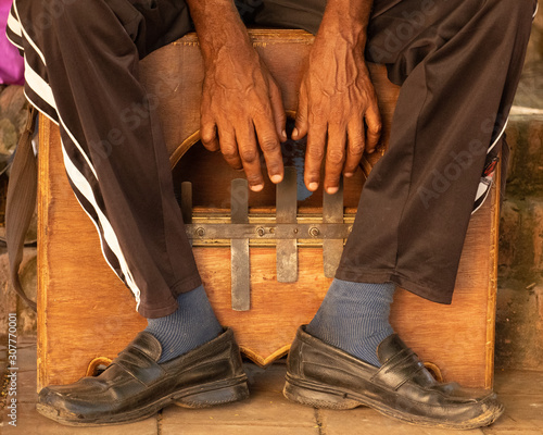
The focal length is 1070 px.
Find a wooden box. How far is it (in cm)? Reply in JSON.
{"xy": [276, 305], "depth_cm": 140.0}
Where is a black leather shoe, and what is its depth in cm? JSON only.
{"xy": [383, 385], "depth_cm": 129.8}
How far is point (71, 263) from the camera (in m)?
1.376
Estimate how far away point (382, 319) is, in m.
1.329
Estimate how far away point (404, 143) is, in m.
1.284
